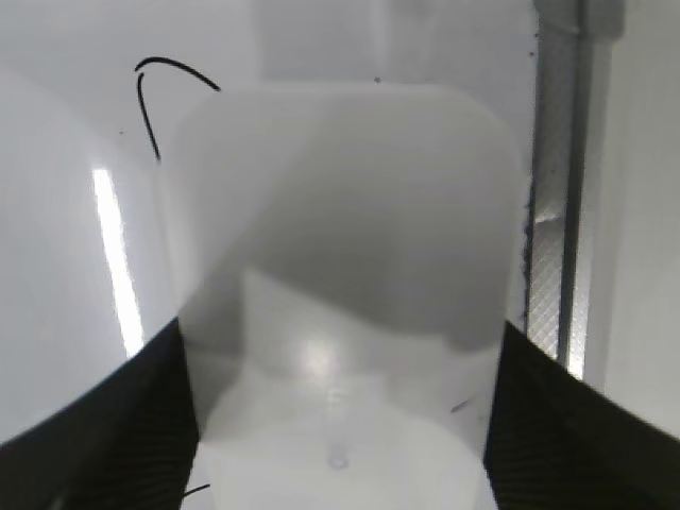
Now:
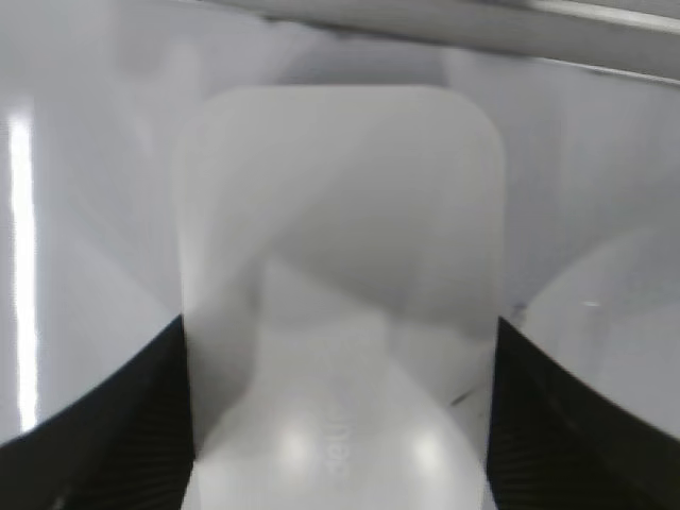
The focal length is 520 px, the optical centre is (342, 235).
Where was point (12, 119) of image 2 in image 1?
out of view
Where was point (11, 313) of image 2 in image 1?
out of view
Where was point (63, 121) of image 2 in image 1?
out of view
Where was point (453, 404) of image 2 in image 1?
moved
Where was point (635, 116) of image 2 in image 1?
out of view
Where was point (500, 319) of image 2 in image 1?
on the gripper
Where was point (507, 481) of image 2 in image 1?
on the gripper
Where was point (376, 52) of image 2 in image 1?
out of view
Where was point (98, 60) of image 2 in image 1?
out of view
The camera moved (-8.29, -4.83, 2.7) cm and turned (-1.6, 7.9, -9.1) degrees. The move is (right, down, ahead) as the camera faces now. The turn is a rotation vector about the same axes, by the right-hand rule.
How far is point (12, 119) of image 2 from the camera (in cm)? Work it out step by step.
Same point in image 1: out of view, so can't triangulate
Depth by eye: about 11.9 cm
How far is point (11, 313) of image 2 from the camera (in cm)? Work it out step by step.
Same point in image 1: out of view, so can't triangulate
Depth by eye: about 13.5 cm
